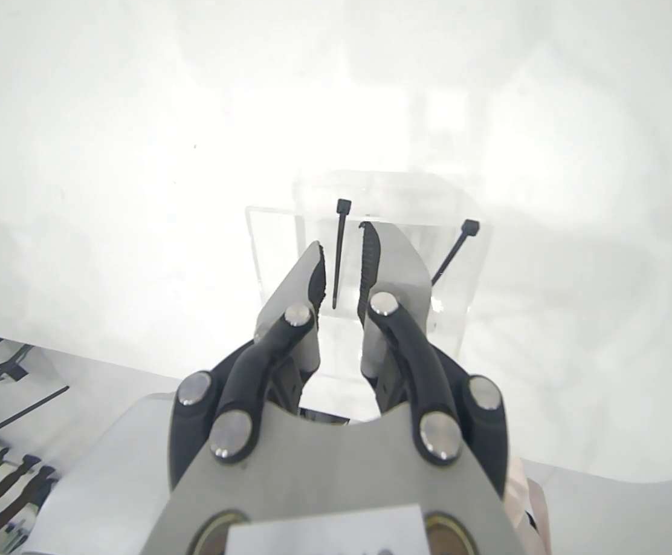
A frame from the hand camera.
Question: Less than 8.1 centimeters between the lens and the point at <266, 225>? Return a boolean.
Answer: False

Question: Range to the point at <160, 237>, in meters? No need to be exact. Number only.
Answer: 0.19

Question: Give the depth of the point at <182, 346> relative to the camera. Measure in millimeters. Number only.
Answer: 257

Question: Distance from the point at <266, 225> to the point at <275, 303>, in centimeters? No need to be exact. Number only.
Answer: 8

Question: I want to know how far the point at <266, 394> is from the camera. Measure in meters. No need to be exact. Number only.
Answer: 0.07

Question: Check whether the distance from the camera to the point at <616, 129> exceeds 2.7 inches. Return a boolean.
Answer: True

